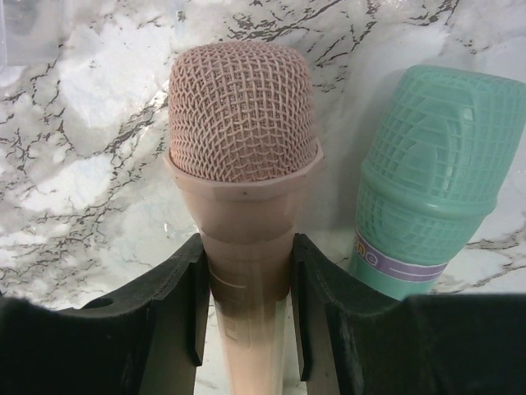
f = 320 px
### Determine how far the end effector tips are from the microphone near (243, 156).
Distance is 0.072 meters.

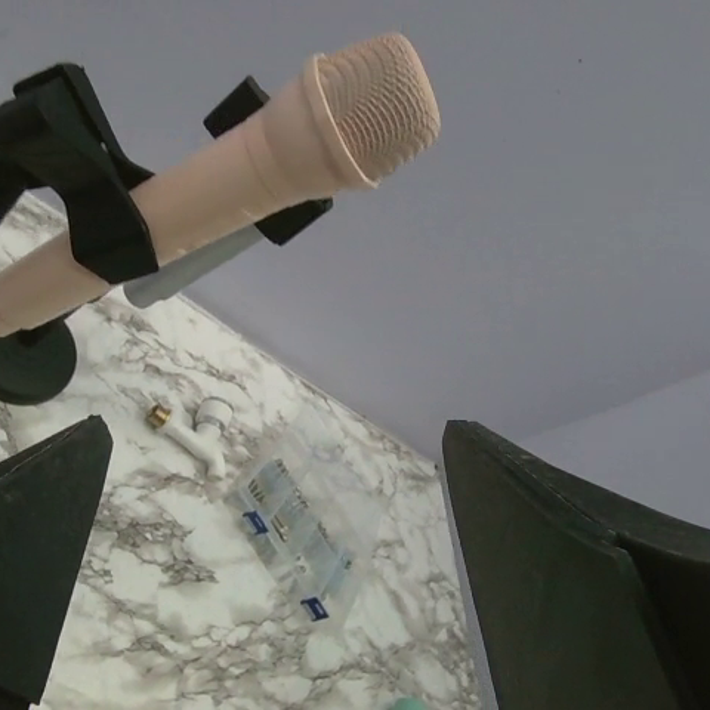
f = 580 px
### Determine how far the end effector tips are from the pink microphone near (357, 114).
Distance is 0.111 meters.

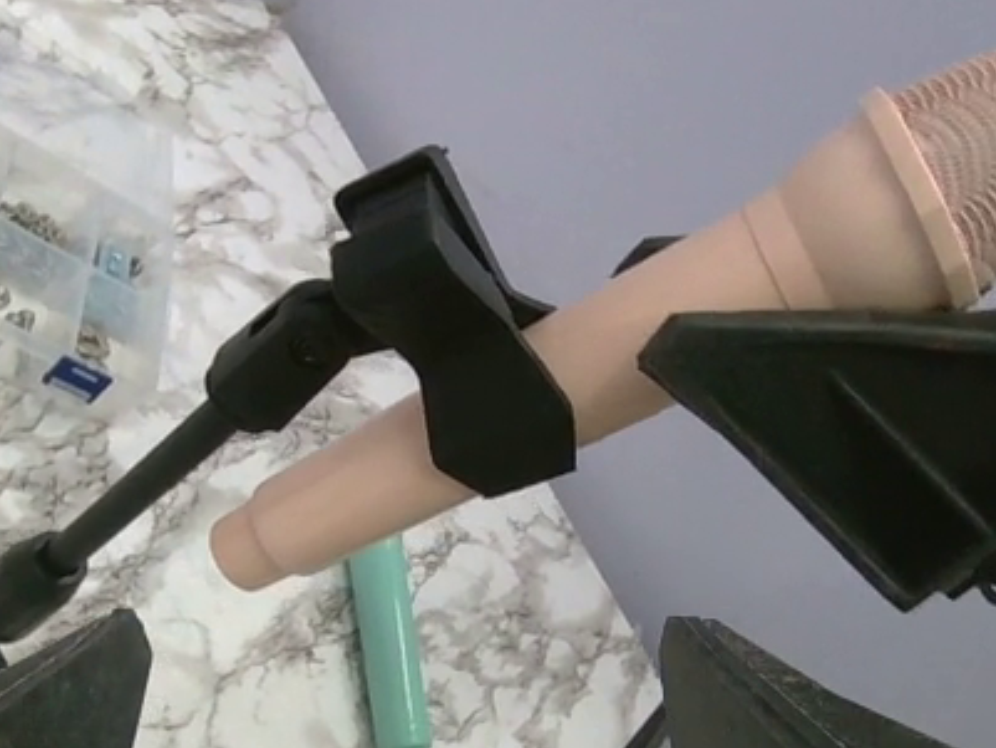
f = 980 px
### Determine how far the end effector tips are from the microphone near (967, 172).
Distance is 0.137 meters.

